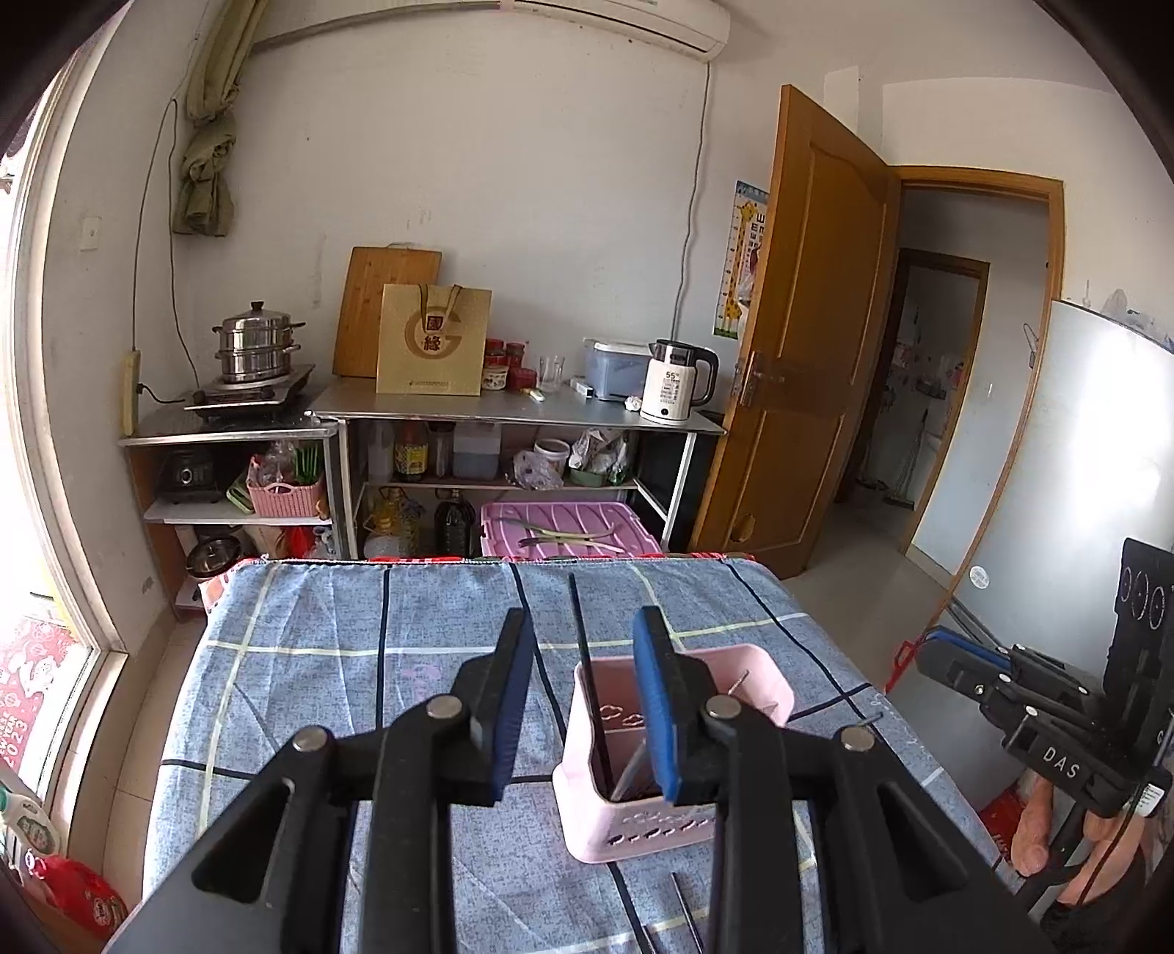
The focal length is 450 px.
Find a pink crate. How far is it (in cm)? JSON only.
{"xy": [560, 514], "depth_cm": 153.9}
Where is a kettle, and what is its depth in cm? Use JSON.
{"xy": [670, 379], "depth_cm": 124.7}
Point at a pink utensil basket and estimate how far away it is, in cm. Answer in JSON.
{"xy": [279, 498], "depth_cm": 102.4}
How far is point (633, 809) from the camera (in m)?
0.224
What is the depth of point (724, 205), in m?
1.446
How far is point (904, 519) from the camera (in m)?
3.050
